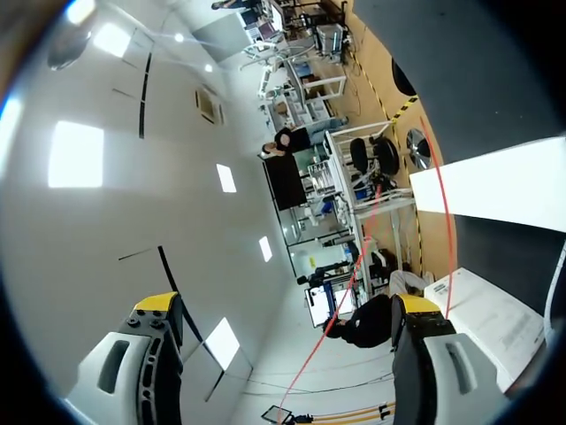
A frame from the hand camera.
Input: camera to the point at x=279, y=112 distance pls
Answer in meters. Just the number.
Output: 3.989
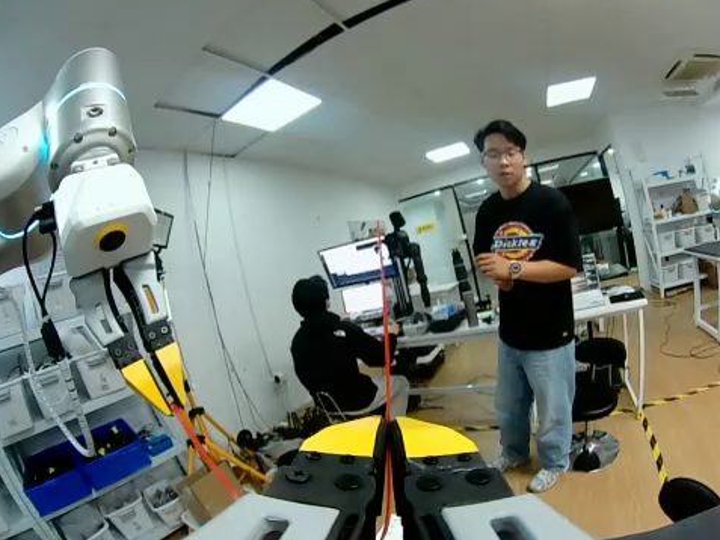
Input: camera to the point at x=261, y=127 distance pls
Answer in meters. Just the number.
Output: 2.477
